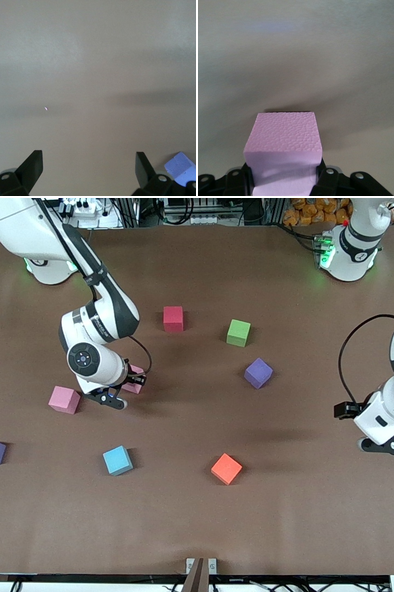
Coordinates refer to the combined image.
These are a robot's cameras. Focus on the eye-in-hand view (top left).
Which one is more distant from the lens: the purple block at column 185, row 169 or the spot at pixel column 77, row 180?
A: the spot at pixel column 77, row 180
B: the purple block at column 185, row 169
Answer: A
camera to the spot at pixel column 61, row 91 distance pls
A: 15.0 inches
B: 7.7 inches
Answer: A
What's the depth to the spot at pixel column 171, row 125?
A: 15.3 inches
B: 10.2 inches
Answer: A
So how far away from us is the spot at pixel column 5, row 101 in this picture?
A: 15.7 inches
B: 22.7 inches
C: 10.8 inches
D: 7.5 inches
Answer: A
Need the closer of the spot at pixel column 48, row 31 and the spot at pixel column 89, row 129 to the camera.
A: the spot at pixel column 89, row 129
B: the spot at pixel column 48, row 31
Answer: B
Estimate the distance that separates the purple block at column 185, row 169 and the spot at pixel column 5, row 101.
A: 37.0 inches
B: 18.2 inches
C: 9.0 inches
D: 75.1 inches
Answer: B
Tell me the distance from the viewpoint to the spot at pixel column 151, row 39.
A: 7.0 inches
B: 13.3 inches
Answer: B
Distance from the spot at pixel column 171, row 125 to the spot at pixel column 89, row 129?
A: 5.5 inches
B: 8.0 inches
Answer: B
